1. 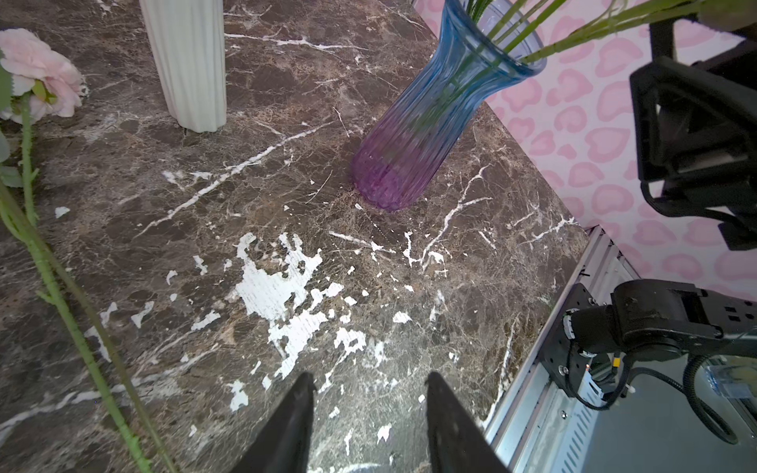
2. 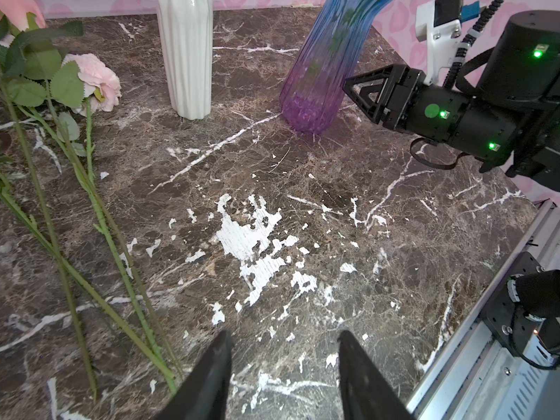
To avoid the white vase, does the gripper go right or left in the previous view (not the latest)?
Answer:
right
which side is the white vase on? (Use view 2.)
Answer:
left
